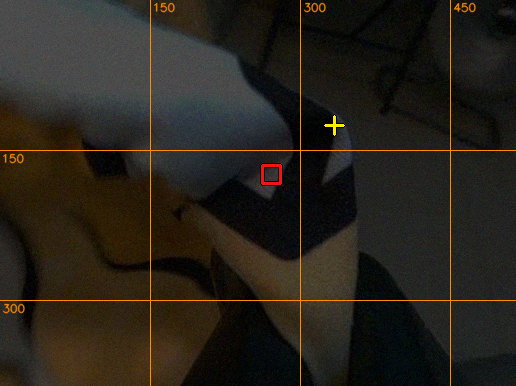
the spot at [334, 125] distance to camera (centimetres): 7.3
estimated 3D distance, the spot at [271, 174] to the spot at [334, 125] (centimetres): 1.1
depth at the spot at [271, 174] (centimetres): 7.1
